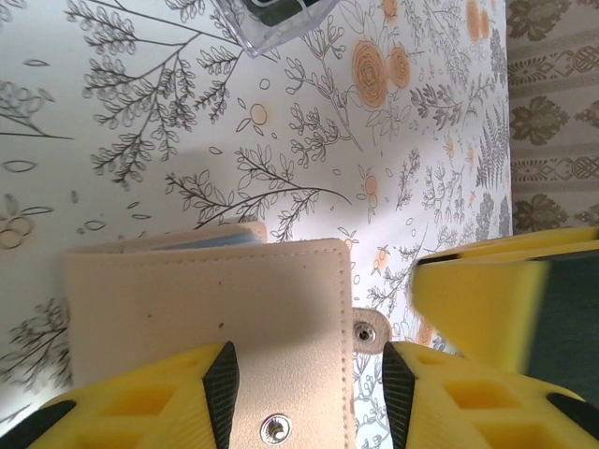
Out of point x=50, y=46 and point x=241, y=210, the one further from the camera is point x=241, y=210.
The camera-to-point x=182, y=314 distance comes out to 10.0 cm.
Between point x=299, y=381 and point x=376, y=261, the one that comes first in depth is point x=299, y=381.
